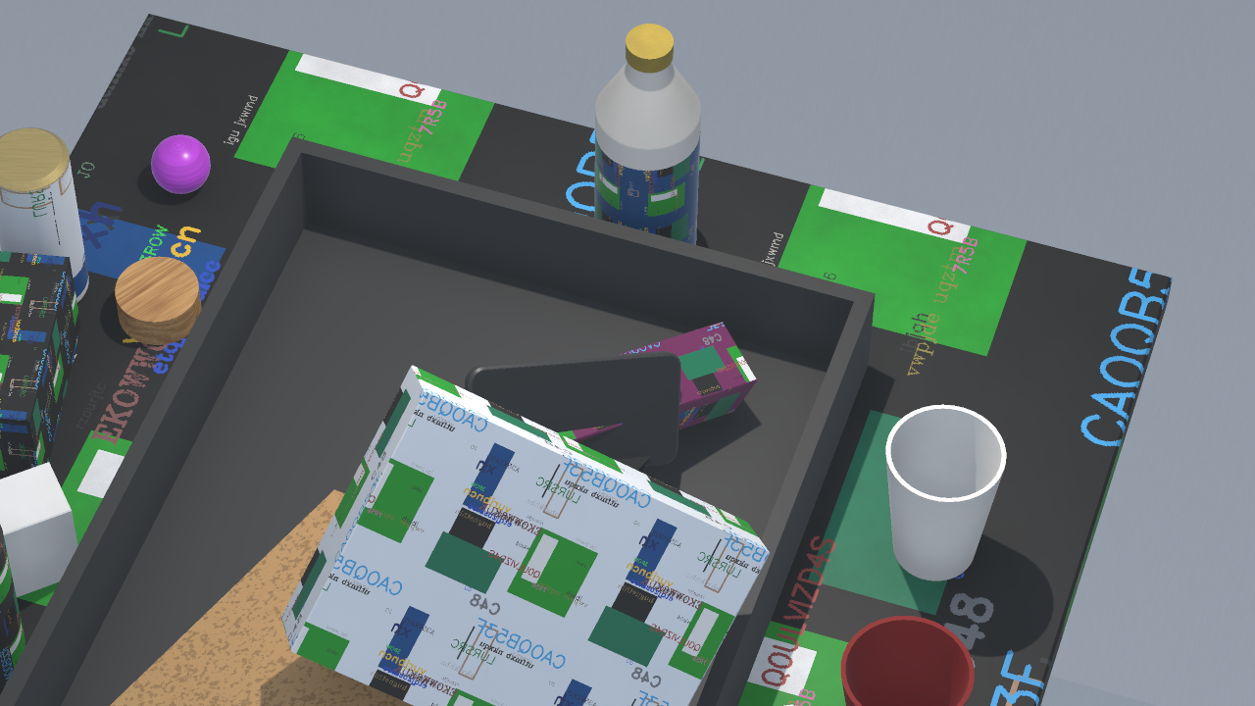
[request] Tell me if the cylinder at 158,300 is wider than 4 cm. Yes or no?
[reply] yes
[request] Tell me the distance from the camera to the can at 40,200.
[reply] The can at 40,200 is at a depth of 244 cm.
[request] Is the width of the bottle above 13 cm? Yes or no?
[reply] no
